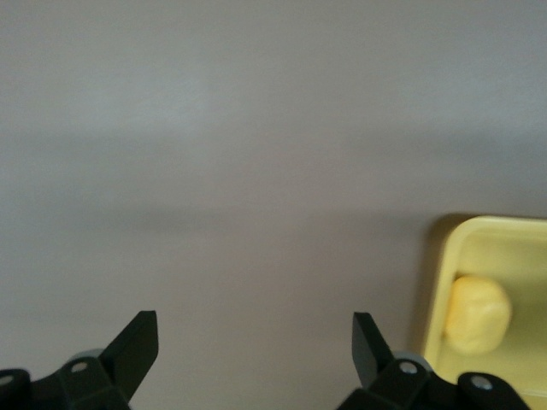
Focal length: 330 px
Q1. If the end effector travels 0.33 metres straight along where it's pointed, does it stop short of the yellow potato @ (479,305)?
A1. no

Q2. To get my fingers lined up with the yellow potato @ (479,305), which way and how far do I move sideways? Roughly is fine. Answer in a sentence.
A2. Seen from the wrist camera, the yellow potato @ (479,305) is offset from the fingertips by 9 inches to the right.

